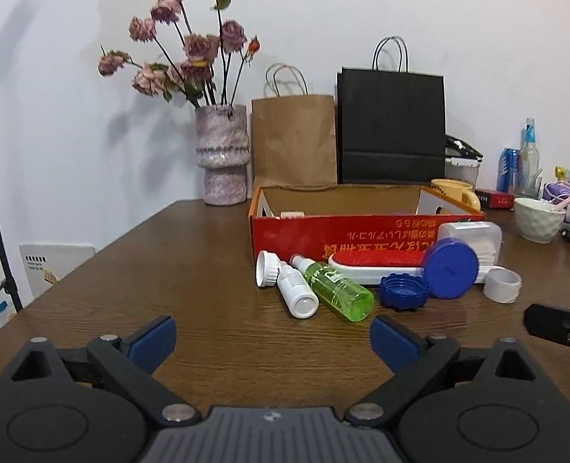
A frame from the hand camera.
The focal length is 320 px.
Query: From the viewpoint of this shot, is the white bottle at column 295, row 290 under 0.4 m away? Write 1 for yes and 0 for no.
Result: 1
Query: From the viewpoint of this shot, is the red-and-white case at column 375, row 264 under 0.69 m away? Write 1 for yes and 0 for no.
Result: 1
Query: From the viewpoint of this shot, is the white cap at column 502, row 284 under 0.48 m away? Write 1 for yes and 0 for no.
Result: 1
